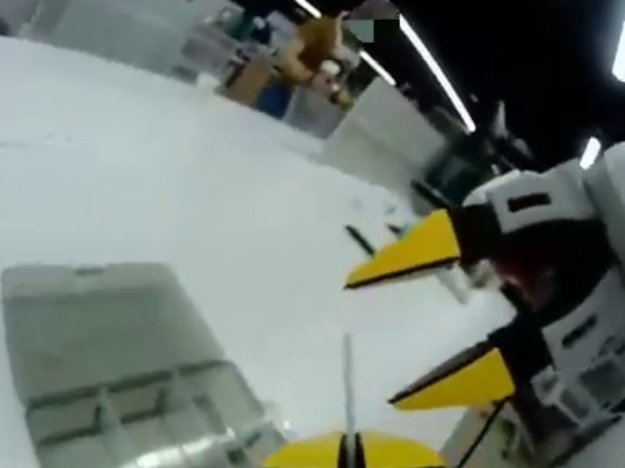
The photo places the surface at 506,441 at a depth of 1.9m.
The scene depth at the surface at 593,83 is 2.4m.
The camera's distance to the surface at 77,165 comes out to 0.4m.
